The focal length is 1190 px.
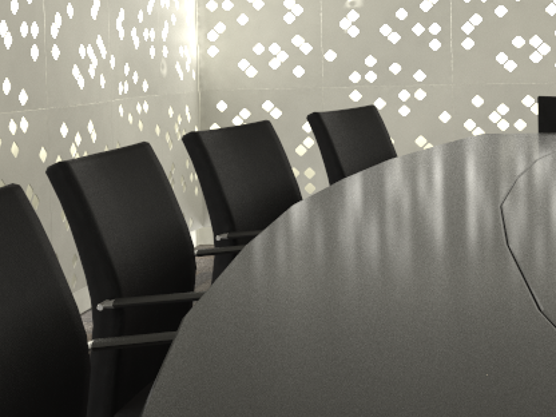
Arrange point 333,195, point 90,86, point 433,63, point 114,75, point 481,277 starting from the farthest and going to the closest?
point 433,63, point 114,75, point 90,86, point 333,195, point 481,277

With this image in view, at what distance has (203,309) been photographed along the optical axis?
1.21 metres

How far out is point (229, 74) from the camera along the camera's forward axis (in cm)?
553

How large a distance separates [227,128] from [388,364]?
68.3 inches

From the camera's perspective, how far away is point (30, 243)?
57.9 inches

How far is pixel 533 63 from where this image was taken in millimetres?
5226

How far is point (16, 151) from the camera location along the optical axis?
3.78 meters

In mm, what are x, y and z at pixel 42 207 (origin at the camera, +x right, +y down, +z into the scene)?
(-757, -4, 3830)

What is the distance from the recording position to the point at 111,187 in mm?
2005

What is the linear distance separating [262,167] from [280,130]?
2800mm

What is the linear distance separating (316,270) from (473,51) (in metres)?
4.05

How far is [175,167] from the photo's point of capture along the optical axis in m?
5.24

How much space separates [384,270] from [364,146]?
79.4 inches

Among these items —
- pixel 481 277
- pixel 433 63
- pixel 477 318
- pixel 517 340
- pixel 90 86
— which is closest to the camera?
pixel 517 340

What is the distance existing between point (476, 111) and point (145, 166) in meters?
3.38

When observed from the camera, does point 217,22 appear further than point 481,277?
Yes

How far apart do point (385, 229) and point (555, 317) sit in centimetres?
60

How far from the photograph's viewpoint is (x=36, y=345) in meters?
1.41

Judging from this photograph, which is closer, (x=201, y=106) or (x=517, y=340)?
(x=517, y=340)

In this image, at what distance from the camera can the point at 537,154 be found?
2835 mm

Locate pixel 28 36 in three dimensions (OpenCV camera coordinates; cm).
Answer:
(-79, -54, 371)

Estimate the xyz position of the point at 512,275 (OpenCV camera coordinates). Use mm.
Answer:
(261, 75, 1332)

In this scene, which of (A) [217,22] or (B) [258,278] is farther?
(A) [217,22]
